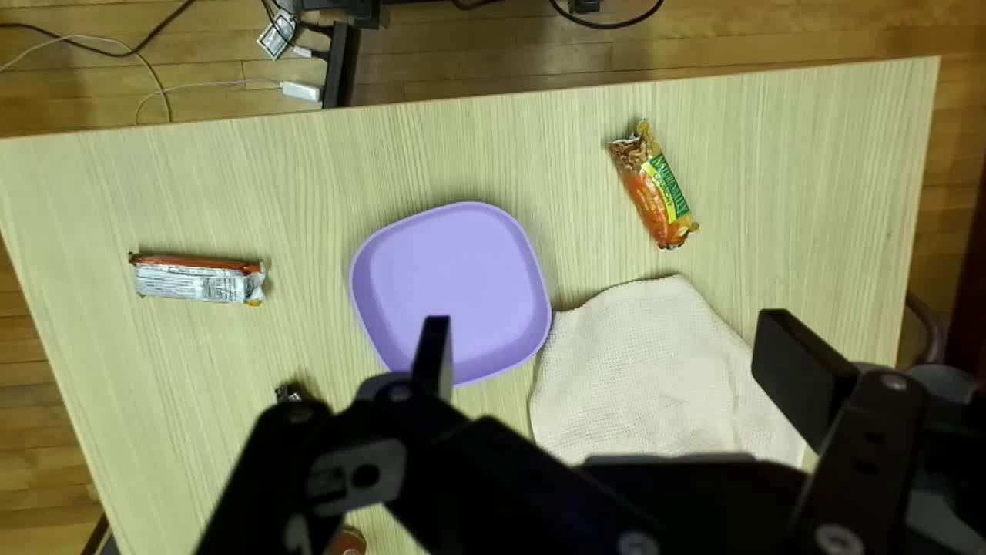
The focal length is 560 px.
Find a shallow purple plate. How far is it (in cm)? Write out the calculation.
Position in the image: (447, 263)
Edges: (364, 329), (537, 263)
Apparent size = sqrt((537 - 364)**2 + (329 - 263)**2) = 185 px
Physical size ~ 18.5 cm
Depth = focal length * physical size / apparent size = 560 * 18.5 / 185 = 56.0 cm
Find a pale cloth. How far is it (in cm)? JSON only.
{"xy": [648, 390], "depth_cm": 62.4}
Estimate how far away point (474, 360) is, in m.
0.601
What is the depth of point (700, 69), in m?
1.221
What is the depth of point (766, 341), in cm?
15.1
